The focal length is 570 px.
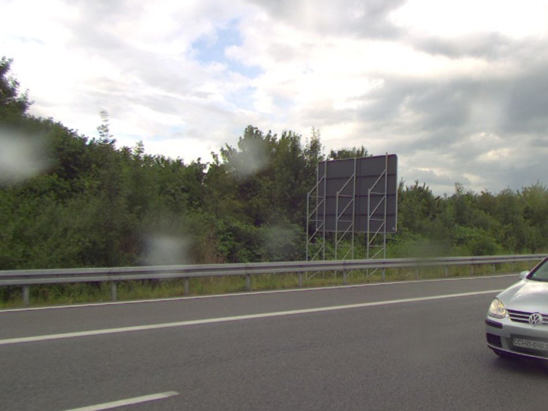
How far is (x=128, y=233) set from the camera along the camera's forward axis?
1914 cm

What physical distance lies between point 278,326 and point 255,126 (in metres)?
40.1

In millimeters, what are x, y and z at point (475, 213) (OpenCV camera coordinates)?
(16834, 671, 46681)

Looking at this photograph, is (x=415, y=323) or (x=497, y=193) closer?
(x=415, y=323)

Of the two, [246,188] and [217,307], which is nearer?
[217,307]

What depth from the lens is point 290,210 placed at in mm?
35374

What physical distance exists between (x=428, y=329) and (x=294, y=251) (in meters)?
24.4

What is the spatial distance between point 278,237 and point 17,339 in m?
25.0

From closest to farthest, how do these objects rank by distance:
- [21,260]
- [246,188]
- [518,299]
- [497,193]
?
[518,299] < [21,260] < [246,188] < [497,193]

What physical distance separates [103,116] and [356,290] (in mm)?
8828

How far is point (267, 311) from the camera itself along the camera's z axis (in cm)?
1115

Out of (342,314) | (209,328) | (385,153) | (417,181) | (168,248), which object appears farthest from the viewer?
(417,181)

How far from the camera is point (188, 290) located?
50.4 ft

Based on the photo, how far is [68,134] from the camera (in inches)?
1079

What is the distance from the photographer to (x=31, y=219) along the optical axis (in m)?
16.3

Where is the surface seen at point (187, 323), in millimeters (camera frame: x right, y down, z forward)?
(-1449, 1914, 9671)

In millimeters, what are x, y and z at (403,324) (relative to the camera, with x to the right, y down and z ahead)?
(2204, 1950, 9532)

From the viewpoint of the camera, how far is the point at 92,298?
1433cm

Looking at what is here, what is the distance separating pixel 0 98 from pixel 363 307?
25.4m

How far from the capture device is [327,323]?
9.64m

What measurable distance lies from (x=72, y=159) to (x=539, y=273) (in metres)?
23.4

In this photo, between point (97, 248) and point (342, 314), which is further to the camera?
point (97, 248)

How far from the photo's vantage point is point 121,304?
12.3m
